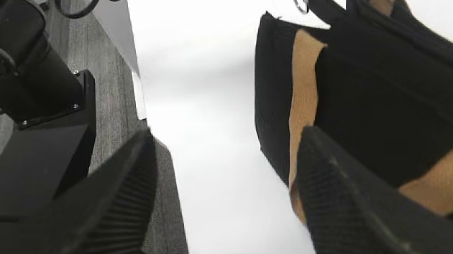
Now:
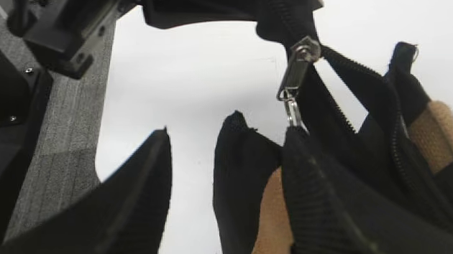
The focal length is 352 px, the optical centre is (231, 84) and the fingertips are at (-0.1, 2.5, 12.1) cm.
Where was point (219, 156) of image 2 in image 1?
[259, 43]
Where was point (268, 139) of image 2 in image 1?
[288, 22]
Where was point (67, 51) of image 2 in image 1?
out of view
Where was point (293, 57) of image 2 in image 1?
out of view
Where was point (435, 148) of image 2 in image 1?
[383, 7]
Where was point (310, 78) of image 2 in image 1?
out of view
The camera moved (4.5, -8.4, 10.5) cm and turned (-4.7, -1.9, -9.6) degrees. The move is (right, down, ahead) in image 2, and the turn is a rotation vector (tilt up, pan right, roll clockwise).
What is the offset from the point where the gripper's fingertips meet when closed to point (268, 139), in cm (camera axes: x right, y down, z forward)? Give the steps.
Match in image 1: (288, 22)
Lens distortion: small
Corrected for the turn = (288, 22) rotated by (4.7, 1.9, 9.6) degrees = (313, 3)
Parallax in y = 3 - 139 = -136 px
Pixels from centre = 3 - 84 = -81 px
Depth = (focal length * move down - pixels from centre * move ahead) / parallax = (352 * (-8.4) - (-81) * 10.5) / (-136) = (-2956.8 - (-850.5)) / (-136) = -2106.3 / (-136) = 15.5 cm
Right of the camera = (x - centre x) * depth / focal length = (268 - 231) * 15.5 / 352 = 1.6 cm
Down from the camera = (y - centre y) * depth / focal length = (139 - 84) * 15.5 / 352 = 2.4 cm
Offset = (right, down, depth) - fingertips = (1.6, 2.4, 15.5) - (-0.1, 2.5, 12.1) = (1.7, -0.1, 3.4) cm
Between the fingers? no
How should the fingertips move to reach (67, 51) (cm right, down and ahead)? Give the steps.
Match in image 1: out of view, so can't triangulate
Estimated depth ~ 12.5 cm
Right of the camera = (x - centre x) * depth / focal length = (67 - 231) * 12.5 / 352 = -5.8 cm
Down from the camera = (y - centre y) * depth / focal length = (51 - 84) * 12.5 / 352 = -1.2 cm
Offset = (right, down, depth) - fingertips = (-5.8, -1.2, 12.5) - (-0.1, 2.5, 12.1) = (-5.7, -3.7, 0.4) cm
Between the fingers? no
